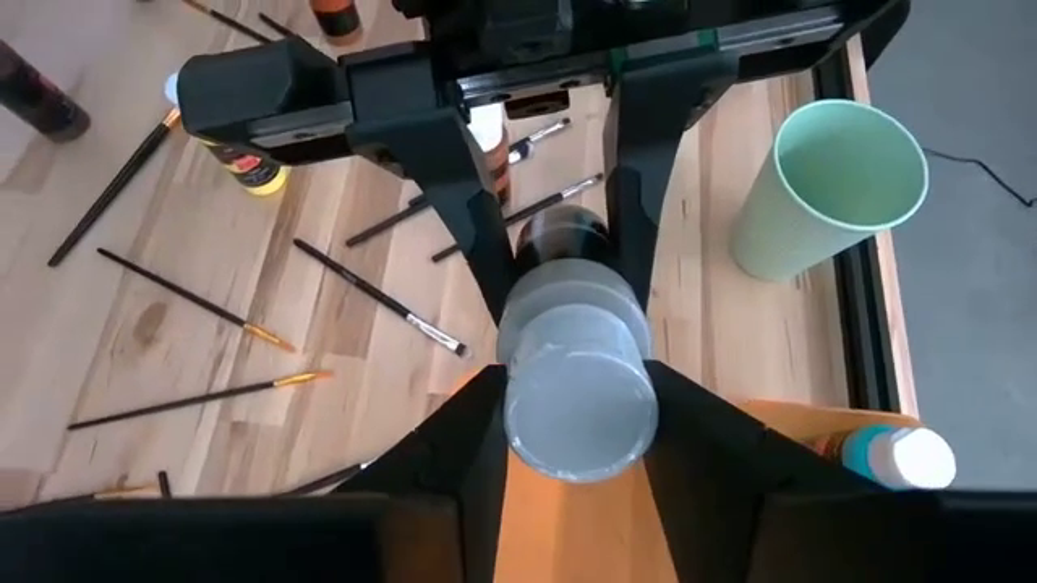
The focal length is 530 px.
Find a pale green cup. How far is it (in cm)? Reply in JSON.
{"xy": [840, 187], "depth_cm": 32.7}
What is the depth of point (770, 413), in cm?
31.0
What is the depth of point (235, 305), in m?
0.361
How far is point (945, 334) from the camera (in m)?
1.177
